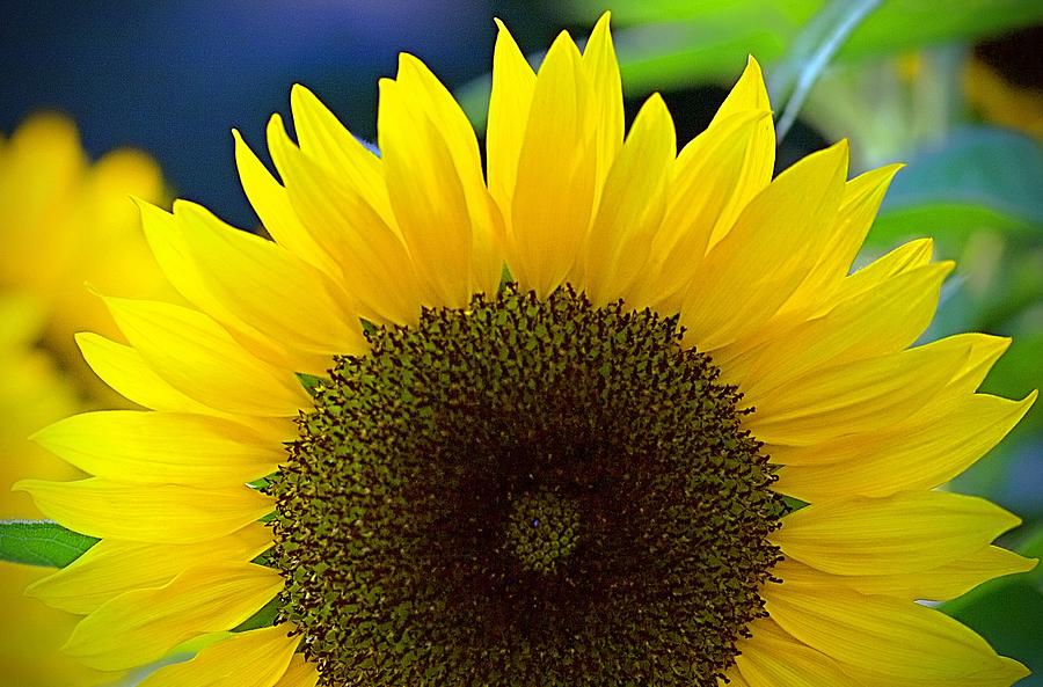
Q: How far does the dark brown disc florets seen at x=524, y=504 lie from the point of view of this shot? Say it as you would aloud.
A: forty-one centimetres
Q: If you measured straight from the dark brown disc florets seen at x=524, y=504 to the yellow petal seen at x=553, y=174 with a ruler, what would you get? Say it as you would aloud.
A: seven centimetres
Q: Length of the straight line joining the surface at x=935, y=461 and the surface at x=563, y=415? Say it as you would aloud.
A: seven centimetres
